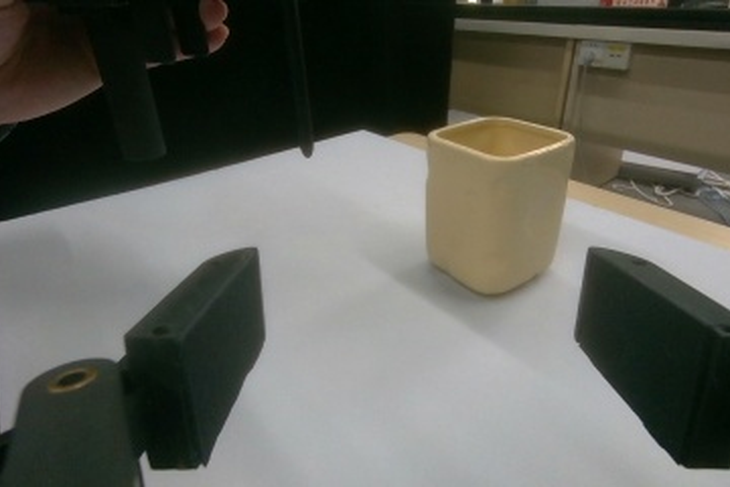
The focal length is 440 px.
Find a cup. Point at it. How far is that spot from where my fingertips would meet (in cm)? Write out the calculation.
Where the fingertips would meet: pixel (415, 269), depth ≈ 11.2 cm
Cup: pixel (499, 203), depth ≈ 28.6 cm
Forward = object depth - fingertip depth = 28.6 - 11.2 = 17.4 cm
Right of the fingertips ≈ 6.9 cm
Down from the fingertips ≈ -3.2 cm
Distance = √(forward² + right² + down²) = √(17.4² + 6.9² + (-3.2)²) = 19.0 cm
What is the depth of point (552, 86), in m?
1.608
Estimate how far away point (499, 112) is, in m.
1.793
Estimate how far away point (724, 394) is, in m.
0.067
